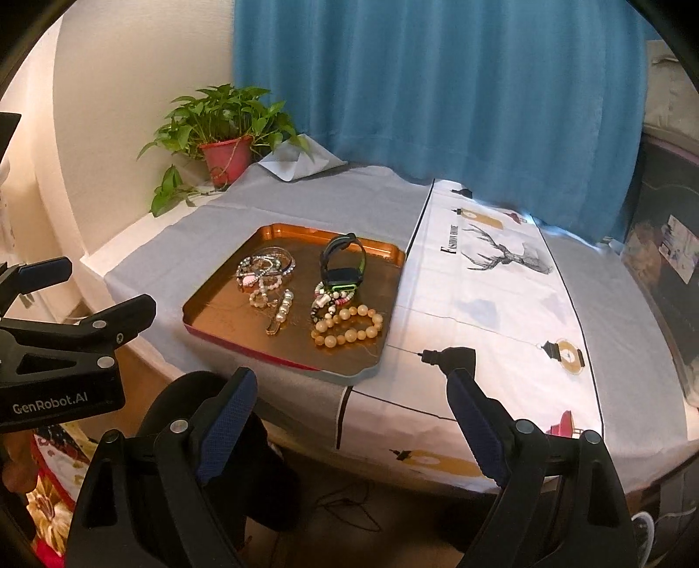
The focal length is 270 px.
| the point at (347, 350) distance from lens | 11.2 inches |
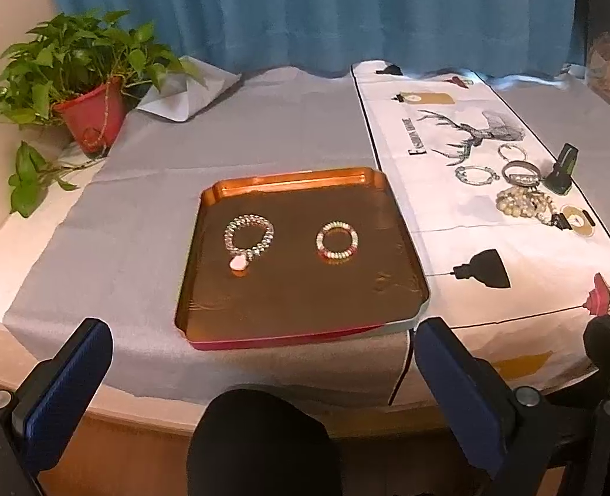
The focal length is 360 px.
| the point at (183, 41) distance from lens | 26.4 inches |
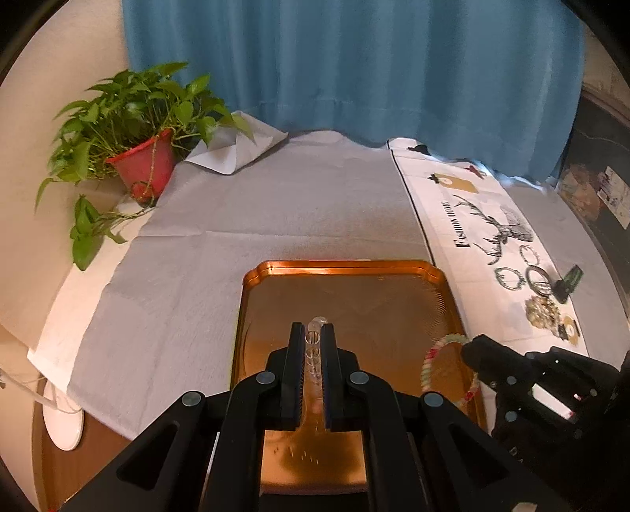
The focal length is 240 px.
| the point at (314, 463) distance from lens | 6.6 inches |
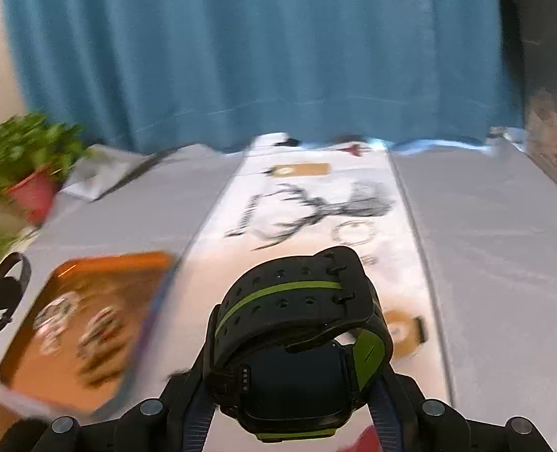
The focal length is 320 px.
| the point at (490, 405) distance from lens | 7.4 inches |
